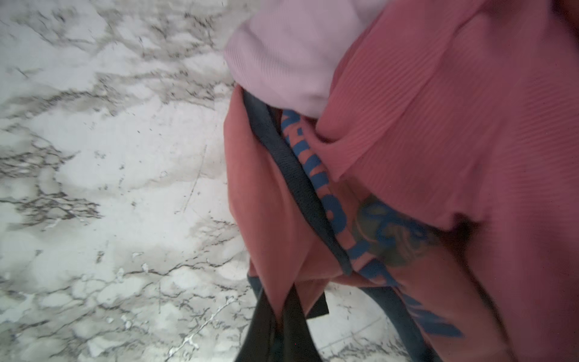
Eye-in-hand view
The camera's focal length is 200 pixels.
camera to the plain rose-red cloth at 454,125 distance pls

0.067 m

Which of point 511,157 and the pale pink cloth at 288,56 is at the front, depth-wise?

point 511,157

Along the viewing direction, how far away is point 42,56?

0.190 m

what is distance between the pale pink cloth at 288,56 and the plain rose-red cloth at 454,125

0.098 m

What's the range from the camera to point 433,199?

0.074 m

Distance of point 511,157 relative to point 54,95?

0.306 m

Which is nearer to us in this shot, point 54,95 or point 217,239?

point 217,239

